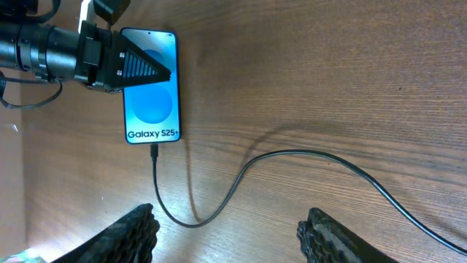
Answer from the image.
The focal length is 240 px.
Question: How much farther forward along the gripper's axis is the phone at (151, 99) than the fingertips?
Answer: That'd be 250 mm.

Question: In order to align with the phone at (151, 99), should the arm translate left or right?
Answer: Left, that's it.

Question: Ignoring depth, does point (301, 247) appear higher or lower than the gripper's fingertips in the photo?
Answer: Point (301, 247) is lower in the photo.

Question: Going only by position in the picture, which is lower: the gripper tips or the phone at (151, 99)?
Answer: The gripper tips are lower in the picture.

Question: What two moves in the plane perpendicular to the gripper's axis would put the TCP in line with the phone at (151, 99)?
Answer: You'd move 115 mm to the left and 28 mm down.

